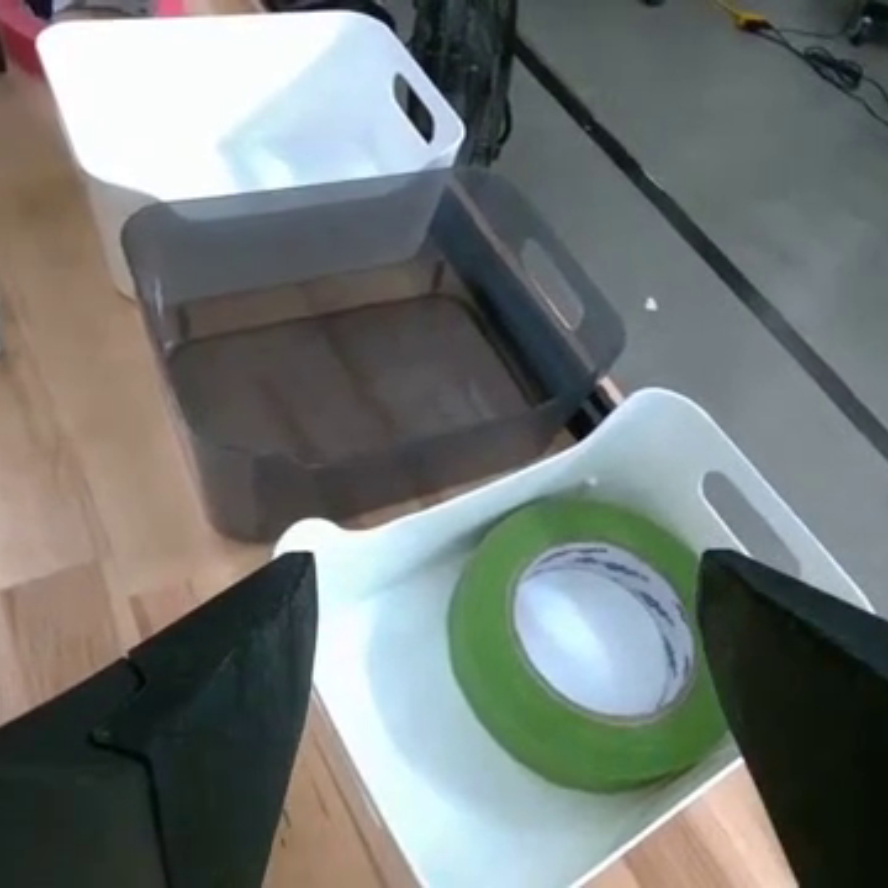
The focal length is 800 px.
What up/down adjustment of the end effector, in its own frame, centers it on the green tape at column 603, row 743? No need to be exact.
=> down: 15 centimeters
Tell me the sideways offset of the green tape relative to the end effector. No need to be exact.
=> right: 5 centimeters
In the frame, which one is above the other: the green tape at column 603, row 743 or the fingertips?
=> the fingertips
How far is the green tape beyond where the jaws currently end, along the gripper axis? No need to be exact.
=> about 15 centimeters
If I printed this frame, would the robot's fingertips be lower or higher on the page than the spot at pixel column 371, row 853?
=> higher
